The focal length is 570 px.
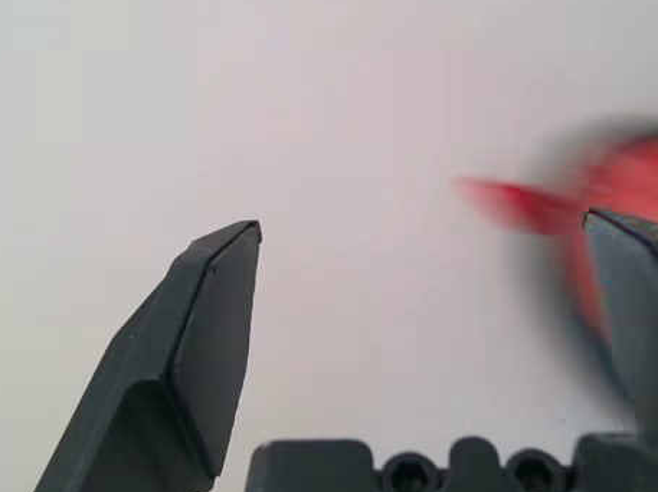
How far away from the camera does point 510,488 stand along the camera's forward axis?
2.44 inches

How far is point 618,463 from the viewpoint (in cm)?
6.2

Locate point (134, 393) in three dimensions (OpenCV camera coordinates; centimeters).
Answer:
(-2.7, 2.0, 8.3)

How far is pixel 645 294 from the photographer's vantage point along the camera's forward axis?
0.094m

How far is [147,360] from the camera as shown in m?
0.086

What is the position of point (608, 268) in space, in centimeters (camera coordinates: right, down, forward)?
(5.6, 0.5, 10.9)

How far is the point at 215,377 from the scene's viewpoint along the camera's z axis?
0.329 feet

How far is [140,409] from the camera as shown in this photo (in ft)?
0.278

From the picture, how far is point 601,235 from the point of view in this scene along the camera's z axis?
0.369 feet

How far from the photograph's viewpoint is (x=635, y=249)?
98 mm

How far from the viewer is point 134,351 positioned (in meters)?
0.087
